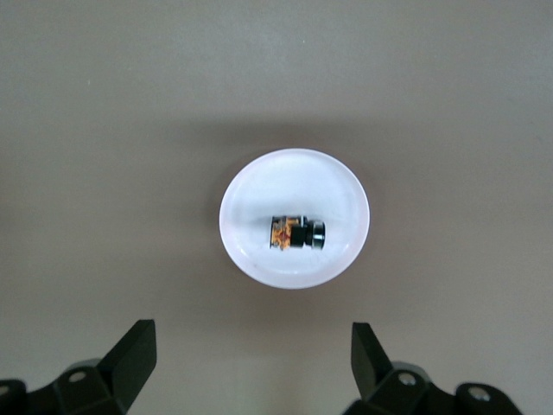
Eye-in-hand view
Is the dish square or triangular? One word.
Round.
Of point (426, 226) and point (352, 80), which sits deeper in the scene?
point (426, 226)
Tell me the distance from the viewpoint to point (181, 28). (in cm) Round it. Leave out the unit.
36
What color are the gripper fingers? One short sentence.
The gripper fingers are black.
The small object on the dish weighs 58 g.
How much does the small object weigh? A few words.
58 g.
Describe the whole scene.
A round white dish sits on a plain greyish surface, holding a small dark object with an orange patterned part. Two black gripper fingers reach in from the bottom corners of the view.
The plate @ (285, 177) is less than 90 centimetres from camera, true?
Yes.
